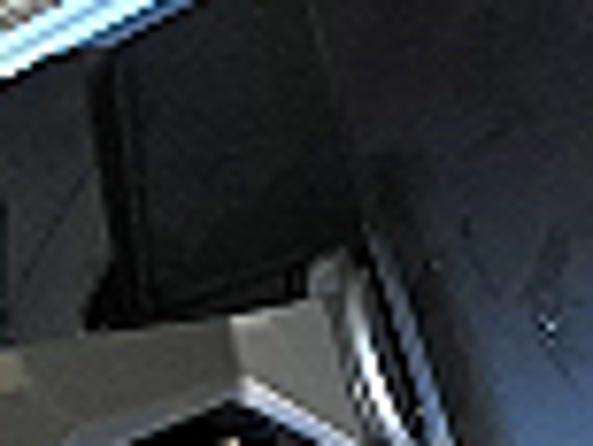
[request] What's the distance from my viewpoint to the surface at <304, 196> (centimetres)? Round it. Number only.
[reply] 47
[request] Which sits further from the lens, the surface at <173, 380> or the surface at <211, 188>?
[reply] surface at <211, 188>
[request] please estimate depth for the surface at <157, 380>
Answer in centimetres. Round it. Number only.
[reply] 19
